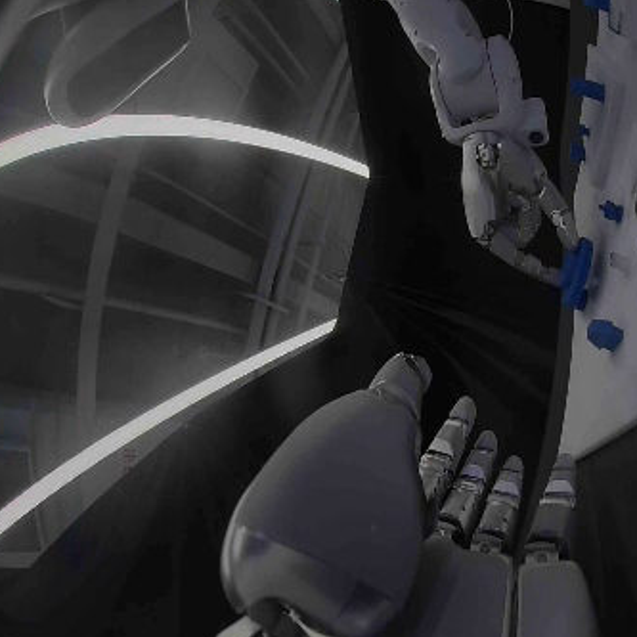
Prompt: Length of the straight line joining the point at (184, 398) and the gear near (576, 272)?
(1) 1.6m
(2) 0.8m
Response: (1) 1.6m

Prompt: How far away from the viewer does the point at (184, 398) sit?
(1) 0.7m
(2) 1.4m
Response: (2) 1.4m

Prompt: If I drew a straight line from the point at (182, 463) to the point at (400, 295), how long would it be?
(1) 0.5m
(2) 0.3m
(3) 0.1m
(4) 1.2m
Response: (4) 1.2m

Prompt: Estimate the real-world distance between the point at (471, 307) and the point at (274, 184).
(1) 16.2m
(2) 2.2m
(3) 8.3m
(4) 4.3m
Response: (2) 2.2m

